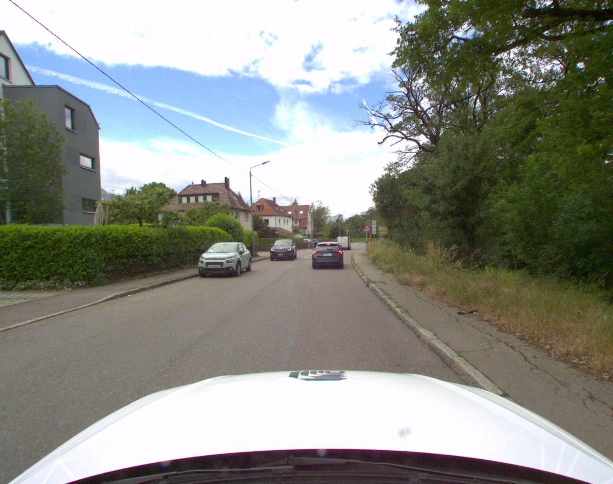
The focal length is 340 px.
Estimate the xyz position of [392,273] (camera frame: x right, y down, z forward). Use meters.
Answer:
(3.51, 1.28, 13.86)

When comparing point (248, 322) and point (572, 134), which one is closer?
point (248, 322)

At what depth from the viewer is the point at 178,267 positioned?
17.2 m

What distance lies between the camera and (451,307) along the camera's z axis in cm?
715

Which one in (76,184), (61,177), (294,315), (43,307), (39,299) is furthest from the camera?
(76,184)

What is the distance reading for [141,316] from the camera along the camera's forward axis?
720 cm

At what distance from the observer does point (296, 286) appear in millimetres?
11758

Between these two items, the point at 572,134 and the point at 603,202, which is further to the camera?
the point at 603,202

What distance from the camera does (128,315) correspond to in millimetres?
7217

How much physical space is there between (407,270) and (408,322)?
6.51m

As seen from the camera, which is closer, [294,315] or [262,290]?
[294,315]

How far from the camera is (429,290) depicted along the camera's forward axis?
29.6 ft

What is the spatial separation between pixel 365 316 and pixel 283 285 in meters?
5.34

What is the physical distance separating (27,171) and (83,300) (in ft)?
45.6

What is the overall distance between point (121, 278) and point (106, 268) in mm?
970

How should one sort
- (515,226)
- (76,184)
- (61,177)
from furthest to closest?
(76,184) > (61,177) > (515,226)

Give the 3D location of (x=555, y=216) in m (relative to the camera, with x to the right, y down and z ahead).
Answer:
(9.70, -0.97, 13.21)

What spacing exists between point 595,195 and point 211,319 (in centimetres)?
1334

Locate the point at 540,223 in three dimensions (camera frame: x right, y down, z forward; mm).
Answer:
(11300, -858, 16411)

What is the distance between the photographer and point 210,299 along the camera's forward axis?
9.20 m

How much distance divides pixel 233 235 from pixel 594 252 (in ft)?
67.8

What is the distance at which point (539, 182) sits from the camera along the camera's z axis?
15839 mm

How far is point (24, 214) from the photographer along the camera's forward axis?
18.3 meters
